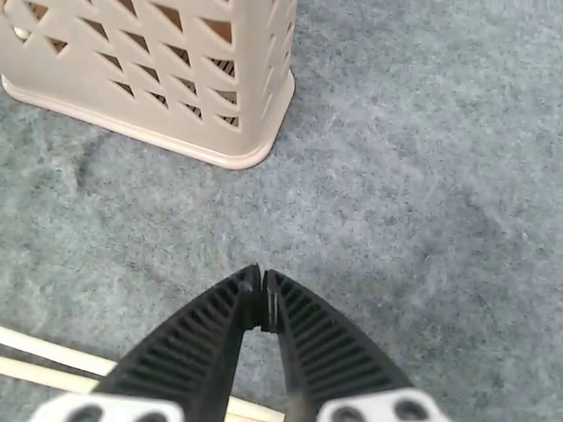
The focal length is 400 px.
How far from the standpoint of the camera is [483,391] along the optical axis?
16.4cm

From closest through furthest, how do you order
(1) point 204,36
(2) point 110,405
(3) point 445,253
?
(2) point 110,405, (1) point 204,36, (3) point 445,253

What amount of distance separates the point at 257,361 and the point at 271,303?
69 millimetres

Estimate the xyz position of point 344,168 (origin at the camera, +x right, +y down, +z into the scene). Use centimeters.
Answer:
(3.4, -2.0, 20.5)

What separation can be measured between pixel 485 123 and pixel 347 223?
99 mm

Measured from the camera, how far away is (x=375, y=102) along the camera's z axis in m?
0.221

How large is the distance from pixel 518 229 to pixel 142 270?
17.7 cm

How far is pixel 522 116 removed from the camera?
0.221 meters

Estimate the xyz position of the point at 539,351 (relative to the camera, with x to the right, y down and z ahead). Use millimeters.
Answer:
(111, 61, 169)

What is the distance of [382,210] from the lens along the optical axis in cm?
19.7

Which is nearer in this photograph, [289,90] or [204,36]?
[204,36]

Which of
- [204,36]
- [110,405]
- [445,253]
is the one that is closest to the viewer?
[110,405]

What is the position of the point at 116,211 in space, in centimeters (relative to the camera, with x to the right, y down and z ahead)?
(-7.6, 0.2, 18.8)

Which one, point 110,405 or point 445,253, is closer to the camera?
point 110,405

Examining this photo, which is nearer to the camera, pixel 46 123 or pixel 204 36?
pixel 204 36

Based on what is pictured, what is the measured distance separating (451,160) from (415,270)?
2.49 inches

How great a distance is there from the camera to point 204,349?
0.091 m

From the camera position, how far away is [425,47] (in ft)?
0.787

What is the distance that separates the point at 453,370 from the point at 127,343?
13.8 centimetres

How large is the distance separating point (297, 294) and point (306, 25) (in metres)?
0.188

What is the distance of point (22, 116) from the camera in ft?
0.680

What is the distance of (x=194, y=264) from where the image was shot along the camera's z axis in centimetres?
18.1

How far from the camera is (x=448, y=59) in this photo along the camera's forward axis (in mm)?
236
